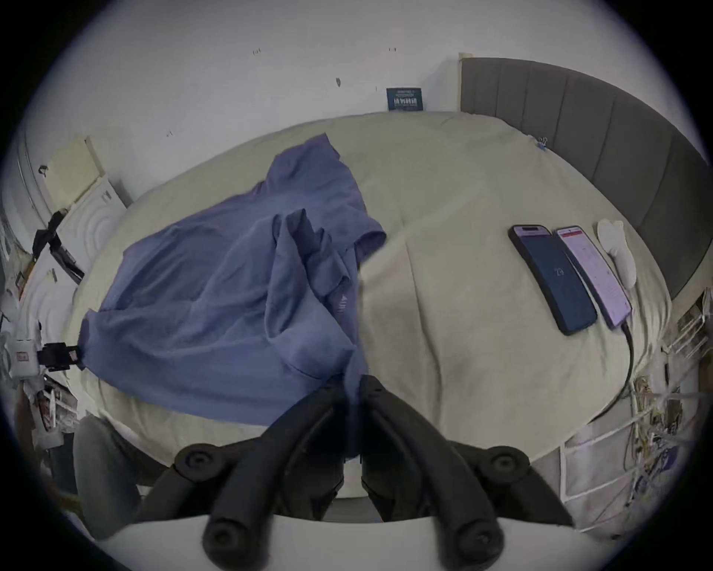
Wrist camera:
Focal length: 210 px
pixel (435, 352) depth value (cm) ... 16
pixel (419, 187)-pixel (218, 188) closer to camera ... pixel (419, 187)
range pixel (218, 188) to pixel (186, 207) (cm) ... 9
